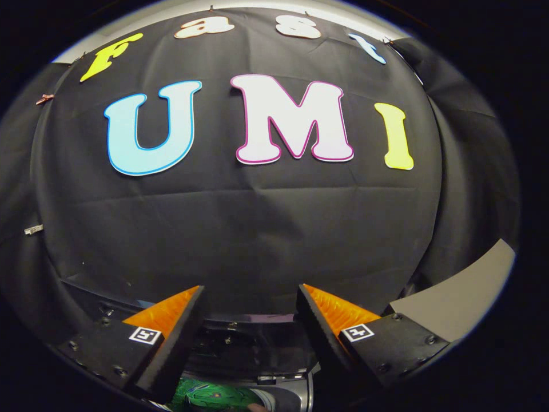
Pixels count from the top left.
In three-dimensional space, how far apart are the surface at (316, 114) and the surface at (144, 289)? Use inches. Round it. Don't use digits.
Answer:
Thirty-four inches
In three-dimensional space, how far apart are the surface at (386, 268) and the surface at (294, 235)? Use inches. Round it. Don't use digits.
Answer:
Nineteen inches
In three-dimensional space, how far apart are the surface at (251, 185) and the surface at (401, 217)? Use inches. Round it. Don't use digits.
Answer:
Twenty-three inches
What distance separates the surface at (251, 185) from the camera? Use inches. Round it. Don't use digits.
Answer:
Nineteen inches
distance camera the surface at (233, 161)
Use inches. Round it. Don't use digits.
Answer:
Eighteen inches
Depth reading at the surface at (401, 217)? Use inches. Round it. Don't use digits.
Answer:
Twenty-four inches
